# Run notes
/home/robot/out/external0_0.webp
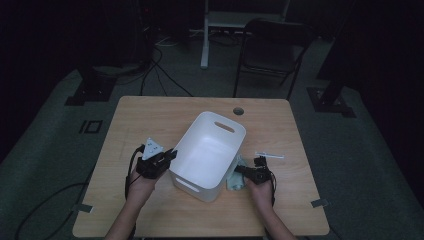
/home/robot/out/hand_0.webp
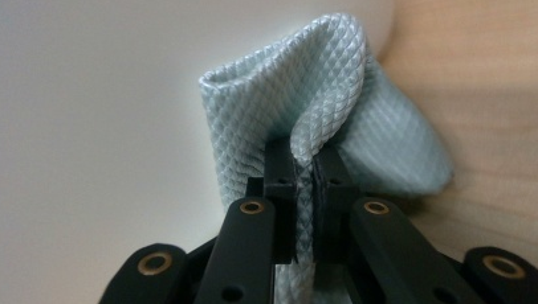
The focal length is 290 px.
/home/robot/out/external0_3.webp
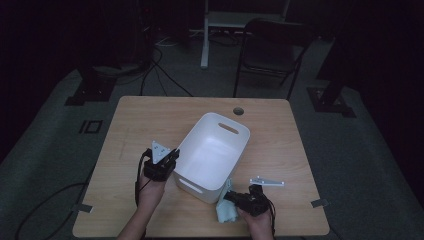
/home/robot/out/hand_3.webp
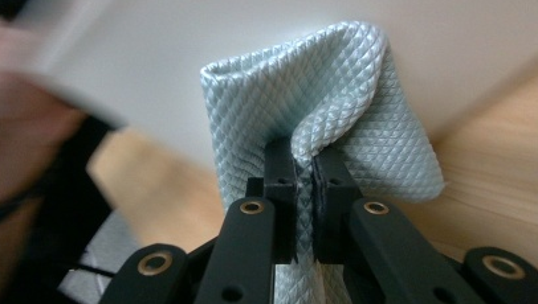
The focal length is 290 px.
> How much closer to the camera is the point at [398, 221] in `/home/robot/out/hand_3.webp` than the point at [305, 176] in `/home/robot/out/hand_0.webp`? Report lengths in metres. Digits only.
0.025
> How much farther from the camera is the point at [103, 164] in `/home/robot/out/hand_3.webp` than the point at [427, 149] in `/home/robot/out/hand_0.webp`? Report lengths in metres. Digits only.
0.340
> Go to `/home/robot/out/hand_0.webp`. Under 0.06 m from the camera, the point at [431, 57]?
nope
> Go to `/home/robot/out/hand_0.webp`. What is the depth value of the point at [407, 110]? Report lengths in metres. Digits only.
0.089
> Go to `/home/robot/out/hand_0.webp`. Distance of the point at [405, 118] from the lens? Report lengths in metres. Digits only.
0.088
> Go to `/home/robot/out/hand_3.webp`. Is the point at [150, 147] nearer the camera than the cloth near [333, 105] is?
nope
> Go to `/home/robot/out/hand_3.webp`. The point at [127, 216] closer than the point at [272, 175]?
nope
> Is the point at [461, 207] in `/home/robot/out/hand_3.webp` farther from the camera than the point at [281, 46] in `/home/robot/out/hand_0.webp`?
yep
